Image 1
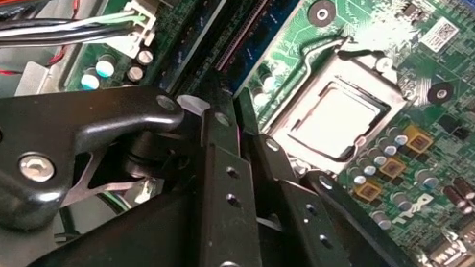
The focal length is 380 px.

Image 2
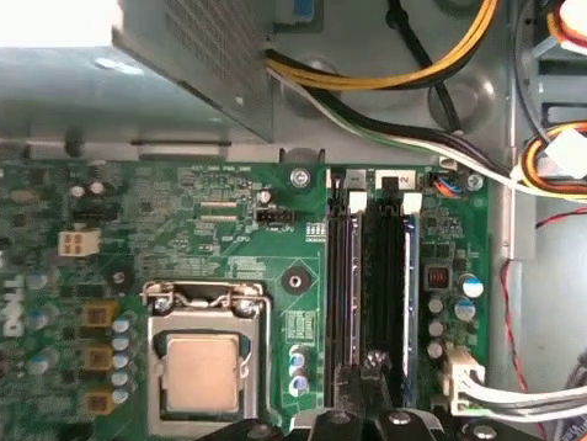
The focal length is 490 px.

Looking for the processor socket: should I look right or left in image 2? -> left
